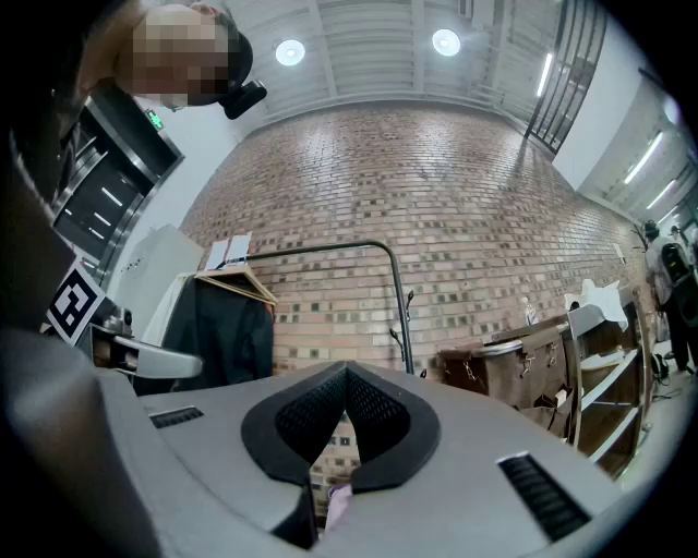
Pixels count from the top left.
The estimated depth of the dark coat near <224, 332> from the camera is 0.62 m.
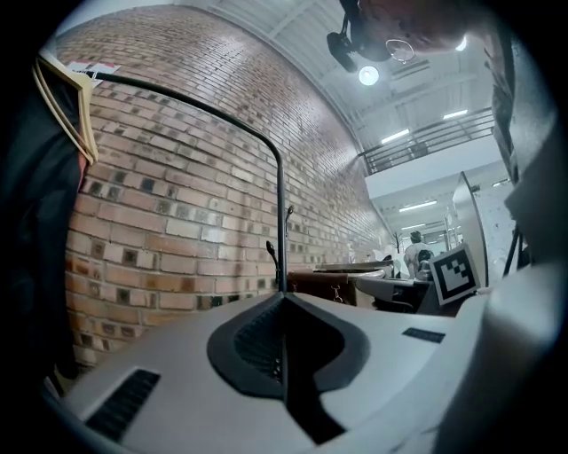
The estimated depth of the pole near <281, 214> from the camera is 0.42 m.
